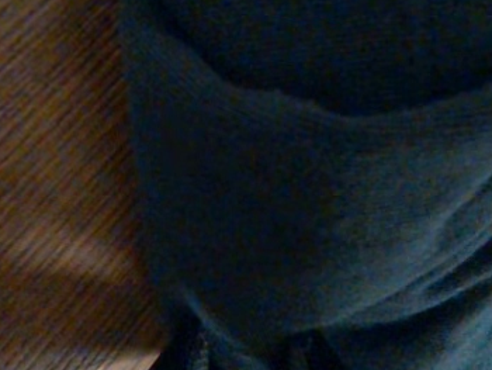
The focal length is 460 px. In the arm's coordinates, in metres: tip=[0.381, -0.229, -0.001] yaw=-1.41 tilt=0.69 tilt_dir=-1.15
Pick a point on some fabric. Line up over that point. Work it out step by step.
Fabric: pixel (413, 87)
Going straight down, the gripper lands at: (247, 341)
Offset right in the image ≈ 0.011 m
Offset up in the image ≈ 0.054 m
Image right, in the arm's axes = (cos(yaw), sin(yaw)) = (cos(-1.41), sin(-1.41)) = (0.160, -0.987)
Image up, in the arm's axes = (-sin(yaw), cos(yaw)) = (0.987, 0.160)
Move = offset right × image right + offset up × image up = 0.011 × (0.160, -0.987) + 0.054 × (0.987, 0.160) = (0.055, -0.002) m
Goal = tip + move = (0.381, -0.229) + (0.055, -0.002) = (0.436, -0.231) m
Distance to move = √(0.055² + (-0.002)²) = 0.055 m
Lined up before moving (within 0.02 m)? 0.055 ≥ 0.02, so no
